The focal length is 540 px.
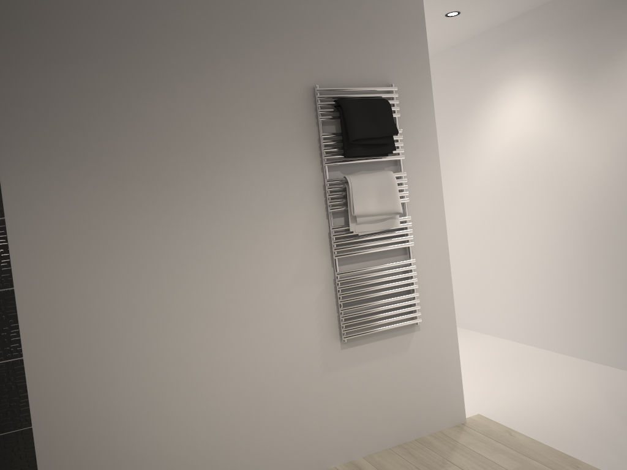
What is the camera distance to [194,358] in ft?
7.99

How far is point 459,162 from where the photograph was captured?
482 centimetres

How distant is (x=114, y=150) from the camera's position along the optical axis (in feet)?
7.58

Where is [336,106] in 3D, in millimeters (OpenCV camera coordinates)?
(115, -552, 2710)

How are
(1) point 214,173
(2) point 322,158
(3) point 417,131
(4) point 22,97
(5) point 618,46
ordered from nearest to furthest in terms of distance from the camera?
(4) point 22,97 < (1) point 214,173 < (2) point 322,158 < (3) point 417,131 < (5) point 618,46

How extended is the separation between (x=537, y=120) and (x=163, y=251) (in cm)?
293

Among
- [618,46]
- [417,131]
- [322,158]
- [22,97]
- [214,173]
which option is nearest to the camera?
[22,97]

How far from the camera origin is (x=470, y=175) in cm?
470

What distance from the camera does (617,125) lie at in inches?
135

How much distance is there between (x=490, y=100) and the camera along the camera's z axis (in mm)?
4387

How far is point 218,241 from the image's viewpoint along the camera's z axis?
2.49 m

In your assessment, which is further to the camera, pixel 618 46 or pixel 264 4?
pixel 618 46

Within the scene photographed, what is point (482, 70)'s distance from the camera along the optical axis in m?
4.44

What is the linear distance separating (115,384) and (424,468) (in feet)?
4.90

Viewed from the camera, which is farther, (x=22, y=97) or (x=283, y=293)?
(x=283, y=293)

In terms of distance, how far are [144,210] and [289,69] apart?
38.2 inches

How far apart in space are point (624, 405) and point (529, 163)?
70.9 inches

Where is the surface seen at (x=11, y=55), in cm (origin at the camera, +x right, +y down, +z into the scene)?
(-120, -64, 216)

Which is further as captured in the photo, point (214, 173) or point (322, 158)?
point (322, 158)

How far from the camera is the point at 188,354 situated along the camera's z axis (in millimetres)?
2426

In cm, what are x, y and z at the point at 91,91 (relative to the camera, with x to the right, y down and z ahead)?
(-93, -53, 228)

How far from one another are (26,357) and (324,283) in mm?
1337

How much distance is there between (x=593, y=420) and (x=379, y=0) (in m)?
2.52
